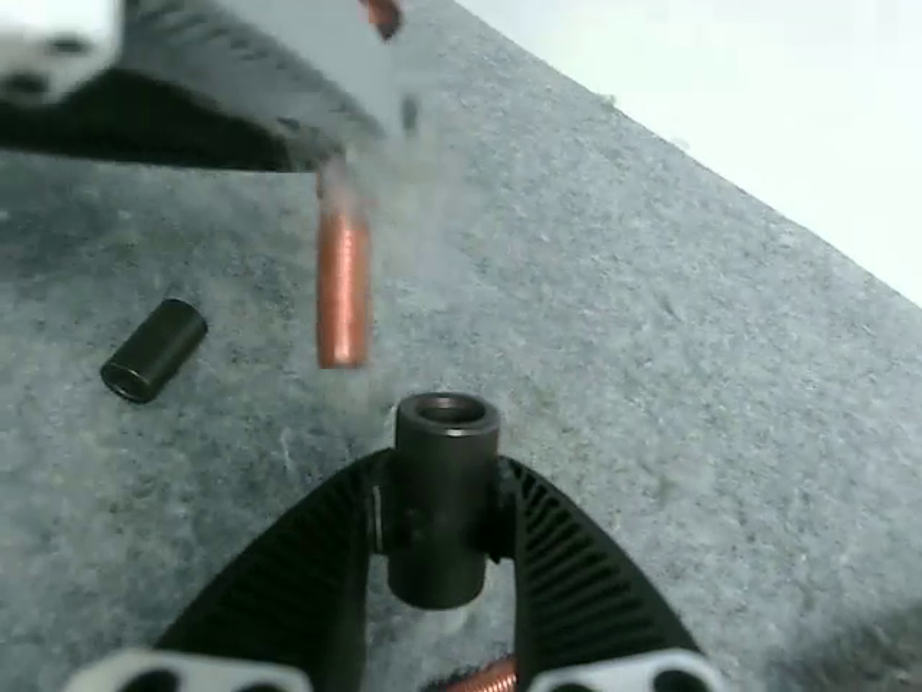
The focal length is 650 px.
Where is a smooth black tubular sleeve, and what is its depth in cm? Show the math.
Position in the image: (162, 345)
Endpoints: (116, 394), (195, 308)
Span in the image = √((195 - 116)² + (394 - 308)²) = 117 px
Real span ≈ 3.8 cm
Distance = focal length · real span / span in the image = 650 · 3.8 / 117 = 21.1 cm
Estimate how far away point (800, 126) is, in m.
0.405
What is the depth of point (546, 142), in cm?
40.5
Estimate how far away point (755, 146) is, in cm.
42.5
